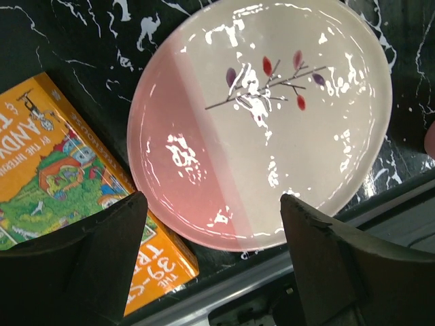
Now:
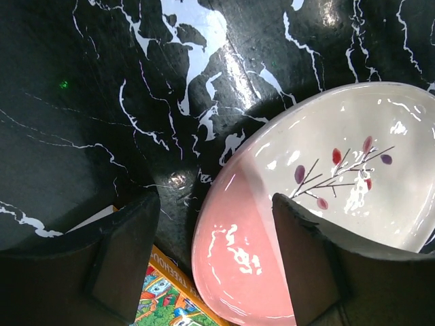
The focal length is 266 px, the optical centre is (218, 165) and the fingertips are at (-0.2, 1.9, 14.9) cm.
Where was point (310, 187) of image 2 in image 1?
[243, 94]
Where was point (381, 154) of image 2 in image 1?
[313, 73]
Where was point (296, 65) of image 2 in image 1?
out of view
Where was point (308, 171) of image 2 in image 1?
[239, 76]
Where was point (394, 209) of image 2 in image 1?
[329, 137]
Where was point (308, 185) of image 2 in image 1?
[241, 91]
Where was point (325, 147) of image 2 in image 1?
[255, 52]
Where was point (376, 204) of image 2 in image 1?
[311, 127]
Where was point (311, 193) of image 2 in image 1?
[245, 101]
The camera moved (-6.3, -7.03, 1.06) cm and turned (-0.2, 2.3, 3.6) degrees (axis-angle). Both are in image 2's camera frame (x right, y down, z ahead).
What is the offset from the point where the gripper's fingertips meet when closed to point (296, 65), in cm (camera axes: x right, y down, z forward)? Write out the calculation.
In image 1: out of view, so can't triangulate
Depth by eye ~ 13.9 cm
Right of the camera = (x - centre x) * depth / focal length = (296 - 218) * 13.9 / 266 = 4.1 cm
Down from the camera = (y - centre y) * depth / focal length = (65 - 165) * 13.9 / 266 = -5.2 cm
Offset = (right, down, depth) - fingertips = (4.1, -5.2, 13.9) - (-0.2, 1.9, 14.9) = (4.3, -7.1, -1.0) cm
Between the fingers? no
